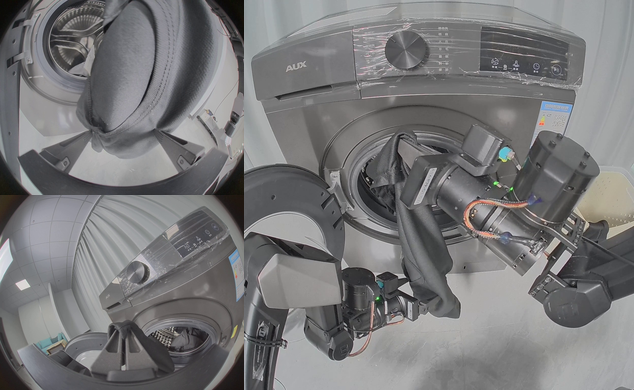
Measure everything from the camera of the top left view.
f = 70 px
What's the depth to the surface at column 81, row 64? 29.4 centimeters
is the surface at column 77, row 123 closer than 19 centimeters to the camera no
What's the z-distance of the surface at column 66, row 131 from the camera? 26.8 centimeters
